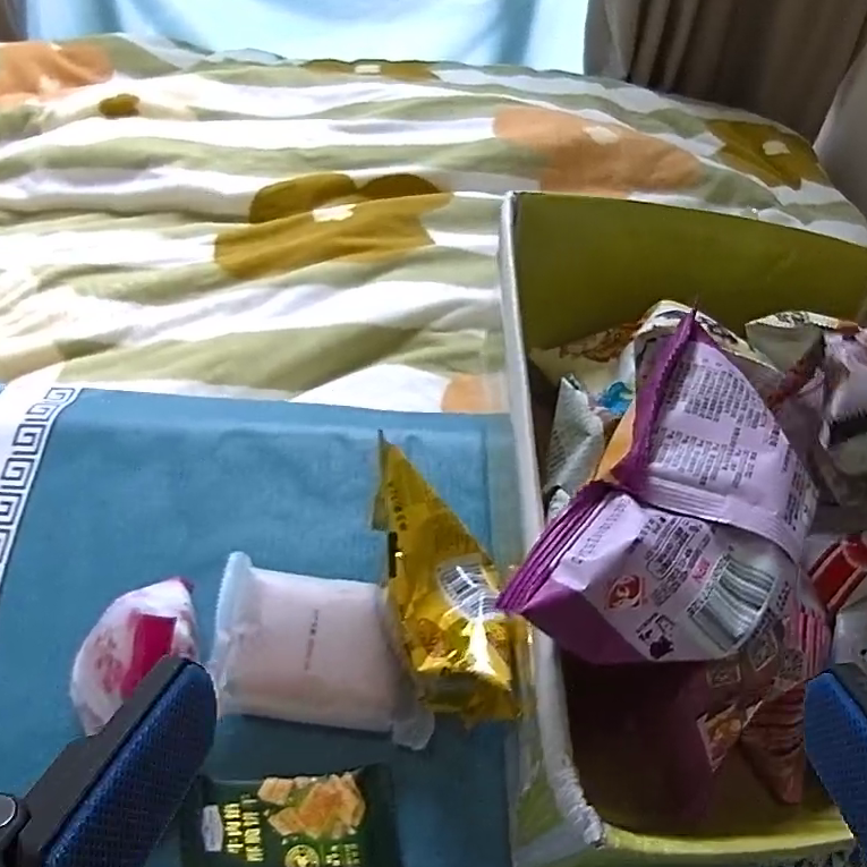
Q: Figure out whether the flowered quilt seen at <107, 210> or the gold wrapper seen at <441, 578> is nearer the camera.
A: The gold wrapper
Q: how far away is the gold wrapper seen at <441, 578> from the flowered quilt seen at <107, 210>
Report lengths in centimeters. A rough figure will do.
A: Approx. 84cm
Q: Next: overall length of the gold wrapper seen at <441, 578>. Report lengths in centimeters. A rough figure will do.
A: Approx. 11cm
